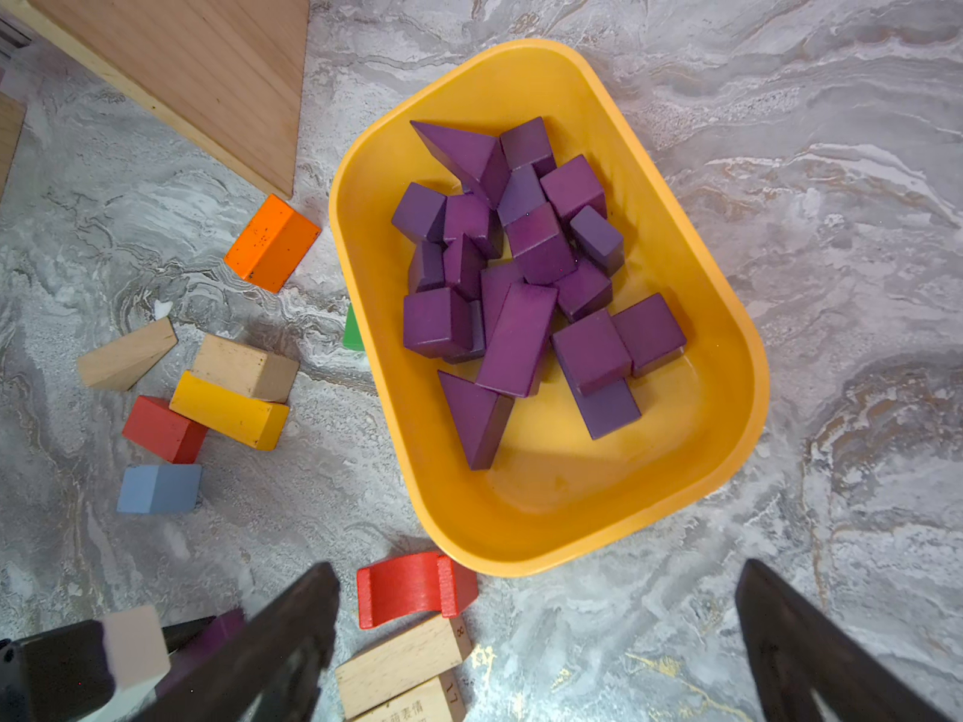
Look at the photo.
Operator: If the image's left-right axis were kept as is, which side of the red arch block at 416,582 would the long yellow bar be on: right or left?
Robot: left
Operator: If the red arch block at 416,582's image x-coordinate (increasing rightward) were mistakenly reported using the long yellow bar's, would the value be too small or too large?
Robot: too small
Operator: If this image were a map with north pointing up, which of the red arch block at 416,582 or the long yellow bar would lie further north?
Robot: the long yellow bar
